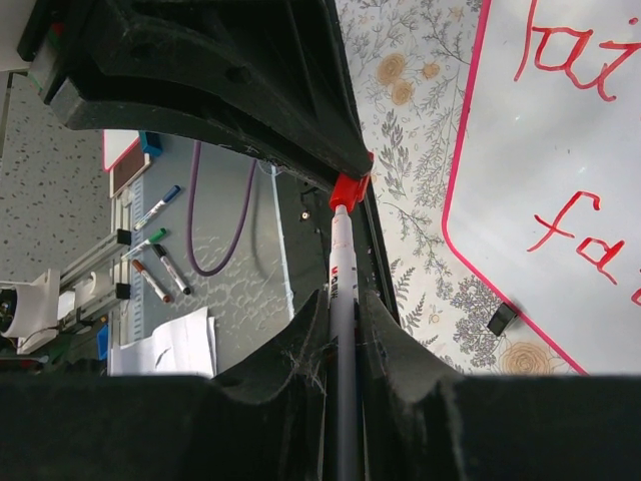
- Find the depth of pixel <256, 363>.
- The camera is separated from pixel <256, 363> by 8.5 cm.
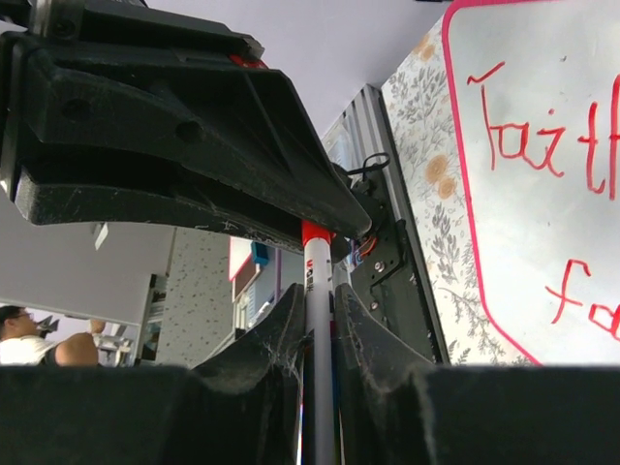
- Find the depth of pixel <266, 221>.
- The camera is separated from pixel <266, 221> by 17.2 cm.
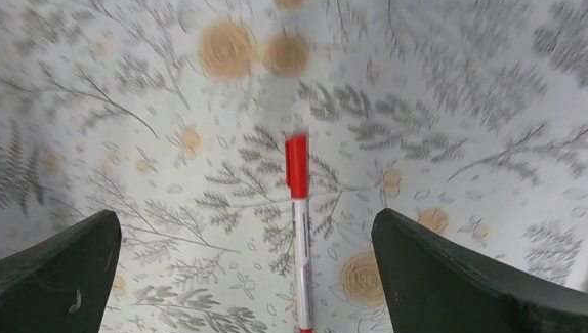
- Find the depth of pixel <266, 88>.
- The camera is separated from pixel <266, 88> by 29.4 cm.
